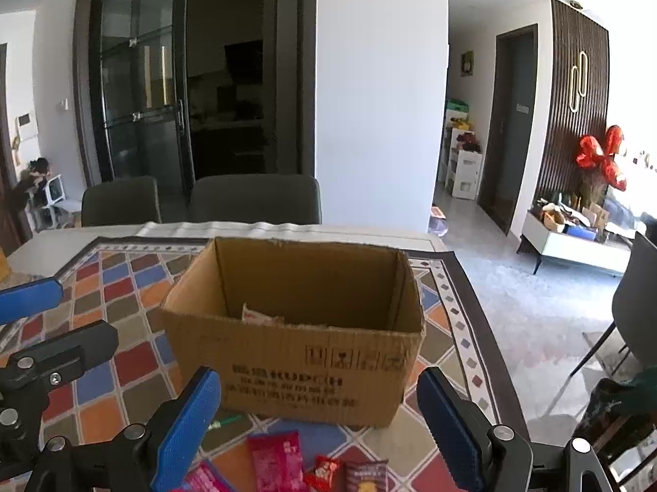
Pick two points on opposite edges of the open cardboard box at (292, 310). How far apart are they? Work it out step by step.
Actual span ≈ 20.1 cm
Opposite edges: (284, 418), (298, 242)
Span in pixels = √((298 - 284)² + (418 - 242)²) = 177 px
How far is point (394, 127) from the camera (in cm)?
124.1
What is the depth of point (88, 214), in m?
0.865
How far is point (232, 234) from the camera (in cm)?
71.4
